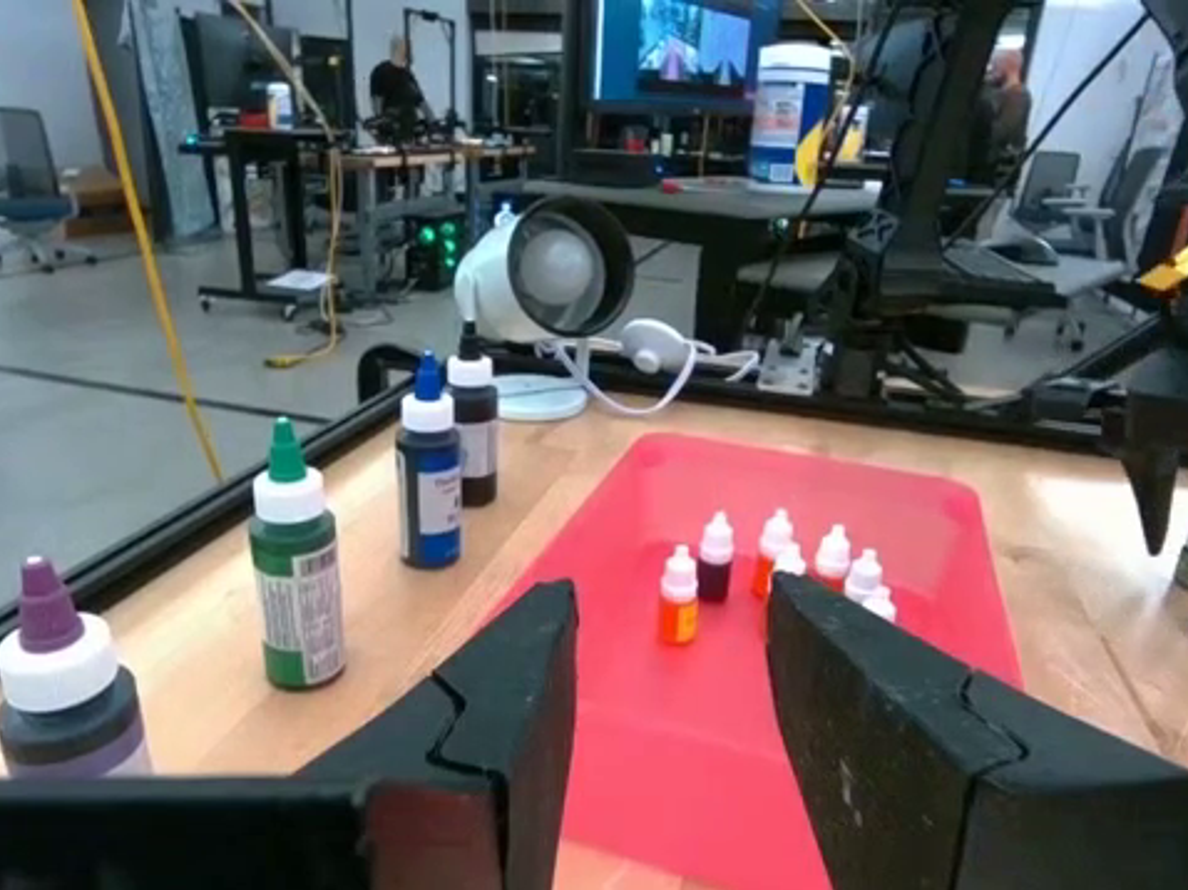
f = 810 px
**Which is farther from the spot the photo was taken from, the red tray or the green-capped bottle at <294, 520>?**
green-capped bottle

**Looking at this photo, what's the depth of the small food coloring bottle at <679, 607> (inches)? A rough figure will do. Just the number.**
15

